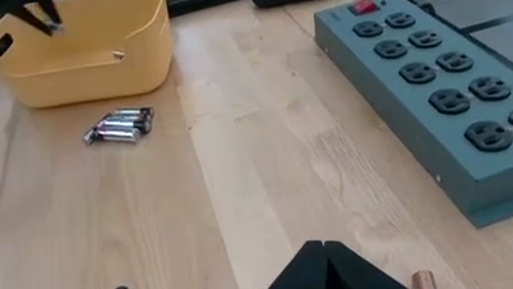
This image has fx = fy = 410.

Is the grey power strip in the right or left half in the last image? right
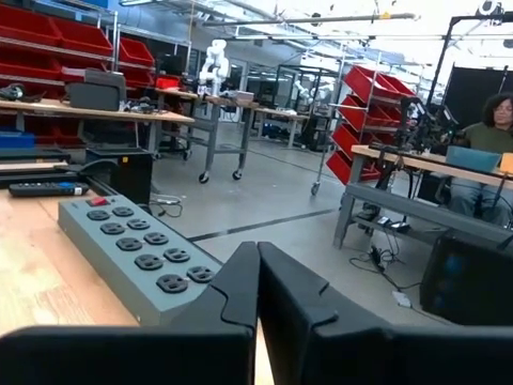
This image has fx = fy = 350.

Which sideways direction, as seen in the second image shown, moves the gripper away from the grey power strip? right
